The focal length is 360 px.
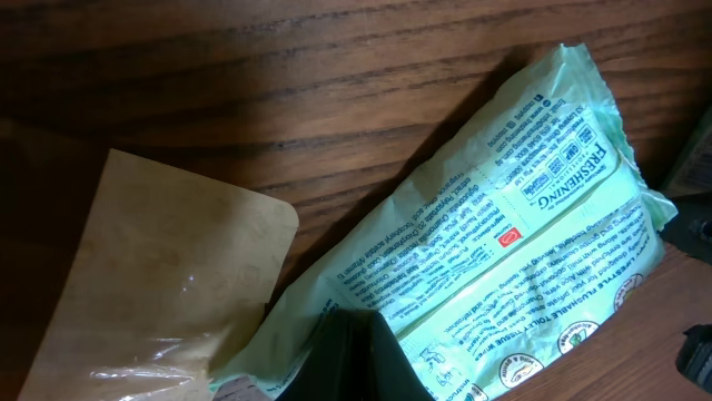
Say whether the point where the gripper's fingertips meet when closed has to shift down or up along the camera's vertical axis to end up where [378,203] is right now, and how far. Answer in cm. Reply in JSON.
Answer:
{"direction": "up", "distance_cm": 3.3}

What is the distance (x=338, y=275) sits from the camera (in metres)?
0.092

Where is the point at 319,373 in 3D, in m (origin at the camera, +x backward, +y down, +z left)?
(-0.062, 0.030, 0.006)

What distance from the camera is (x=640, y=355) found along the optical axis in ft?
0.695

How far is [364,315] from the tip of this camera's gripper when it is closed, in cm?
0.8

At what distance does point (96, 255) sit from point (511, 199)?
0.096 metres

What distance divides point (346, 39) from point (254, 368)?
0.272 ft

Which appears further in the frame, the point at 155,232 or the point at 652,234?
the point at 652,234

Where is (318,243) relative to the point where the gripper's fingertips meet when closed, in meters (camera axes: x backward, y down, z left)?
(-0.004, -0.022, 0.010)

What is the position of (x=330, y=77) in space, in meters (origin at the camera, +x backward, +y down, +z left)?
(-0.085, -0.029, 0.006)

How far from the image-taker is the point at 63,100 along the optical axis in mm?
67

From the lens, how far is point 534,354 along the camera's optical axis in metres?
0.103

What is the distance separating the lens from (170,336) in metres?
0.089

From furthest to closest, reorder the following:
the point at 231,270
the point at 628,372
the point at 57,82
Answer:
the point at 628,372 > the point at 231,270 > the point at 57,82

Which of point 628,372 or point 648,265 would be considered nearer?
point 648,265

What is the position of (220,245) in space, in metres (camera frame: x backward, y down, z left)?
(-0.087, 0.011, 0.033)

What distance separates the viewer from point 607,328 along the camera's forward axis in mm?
184

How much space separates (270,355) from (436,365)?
0.045m

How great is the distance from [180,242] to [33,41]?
0.045 m

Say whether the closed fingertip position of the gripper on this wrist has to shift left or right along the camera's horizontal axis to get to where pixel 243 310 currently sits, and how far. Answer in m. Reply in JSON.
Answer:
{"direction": "left", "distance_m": 0.029}

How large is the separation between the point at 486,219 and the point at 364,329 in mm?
40

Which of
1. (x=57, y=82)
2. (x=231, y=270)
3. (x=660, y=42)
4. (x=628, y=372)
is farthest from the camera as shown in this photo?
(x=628, y=372)

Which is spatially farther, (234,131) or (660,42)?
(660,42)

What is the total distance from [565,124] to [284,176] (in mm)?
70

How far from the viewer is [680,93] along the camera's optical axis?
0.141m

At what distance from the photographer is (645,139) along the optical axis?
143mm

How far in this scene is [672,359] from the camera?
234 millimetres
